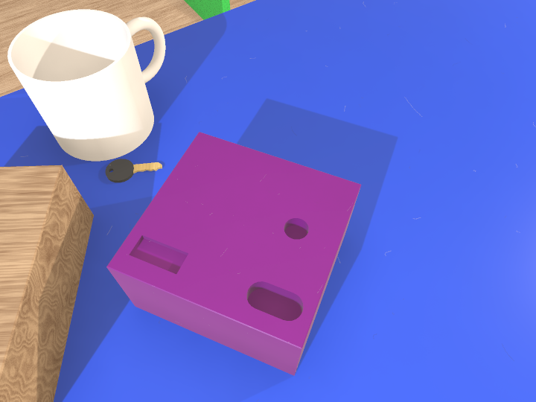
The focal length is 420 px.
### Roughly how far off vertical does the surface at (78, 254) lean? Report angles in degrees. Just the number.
0

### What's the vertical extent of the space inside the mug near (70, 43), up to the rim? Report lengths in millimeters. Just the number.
80

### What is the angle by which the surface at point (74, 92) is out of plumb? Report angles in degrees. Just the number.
0

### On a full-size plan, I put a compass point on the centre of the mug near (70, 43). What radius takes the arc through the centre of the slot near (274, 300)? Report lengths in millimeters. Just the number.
242

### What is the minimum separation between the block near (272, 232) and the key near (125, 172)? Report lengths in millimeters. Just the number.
44

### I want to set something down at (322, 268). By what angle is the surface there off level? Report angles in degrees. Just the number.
0

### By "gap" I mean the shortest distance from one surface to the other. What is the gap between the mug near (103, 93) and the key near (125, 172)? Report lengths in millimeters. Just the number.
4

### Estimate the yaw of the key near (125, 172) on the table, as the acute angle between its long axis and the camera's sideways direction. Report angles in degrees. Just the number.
24

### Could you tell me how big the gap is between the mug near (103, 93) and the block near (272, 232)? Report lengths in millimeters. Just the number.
76

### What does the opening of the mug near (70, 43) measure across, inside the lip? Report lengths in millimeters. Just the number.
83

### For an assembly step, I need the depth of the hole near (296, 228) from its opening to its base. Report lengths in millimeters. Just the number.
8

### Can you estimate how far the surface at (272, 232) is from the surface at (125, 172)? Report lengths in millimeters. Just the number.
162

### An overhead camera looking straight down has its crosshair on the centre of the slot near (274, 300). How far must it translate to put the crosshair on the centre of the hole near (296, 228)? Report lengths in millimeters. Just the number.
46

